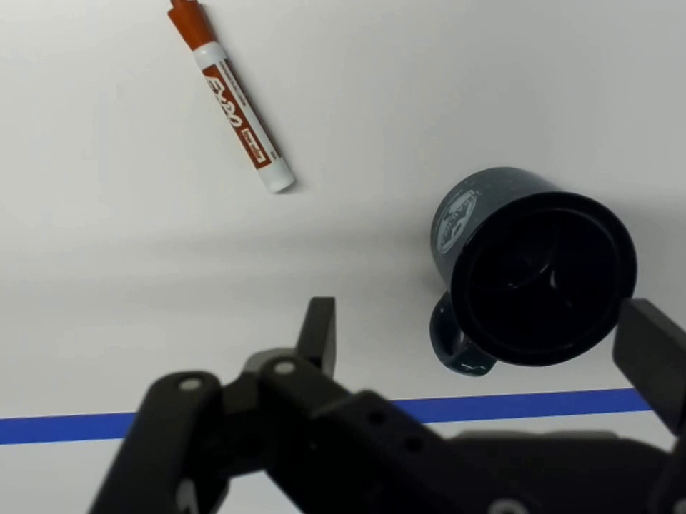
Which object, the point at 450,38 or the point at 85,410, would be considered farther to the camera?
the point at 85,410

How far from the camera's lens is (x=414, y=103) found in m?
0.33

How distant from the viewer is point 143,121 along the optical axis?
1.066ft

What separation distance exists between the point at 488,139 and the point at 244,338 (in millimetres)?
220

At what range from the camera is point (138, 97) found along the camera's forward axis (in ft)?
1.05

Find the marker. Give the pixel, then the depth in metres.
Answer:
[232, 98], 0.305 metres

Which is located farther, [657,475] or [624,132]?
[624,132]

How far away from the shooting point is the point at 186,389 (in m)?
0.11

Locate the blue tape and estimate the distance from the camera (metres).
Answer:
(509, 407), 0.421 metres

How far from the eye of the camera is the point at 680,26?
1.023ft

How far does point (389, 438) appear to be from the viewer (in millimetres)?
85

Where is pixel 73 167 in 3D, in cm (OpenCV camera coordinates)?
(-16.5, -5.5, 33.4)

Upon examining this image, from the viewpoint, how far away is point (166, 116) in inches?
12.76

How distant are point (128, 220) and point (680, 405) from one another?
32.1cm

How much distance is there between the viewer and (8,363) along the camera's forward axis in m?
0.39

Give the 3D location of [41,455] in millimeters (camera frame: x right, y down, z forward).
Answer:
(-232, 153, 418)

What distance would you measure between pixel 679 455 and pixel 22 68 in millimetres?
360

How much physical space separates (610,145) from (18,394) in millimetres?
451

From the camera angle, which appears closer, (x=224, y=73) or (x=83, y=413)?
(x=224, y=73)
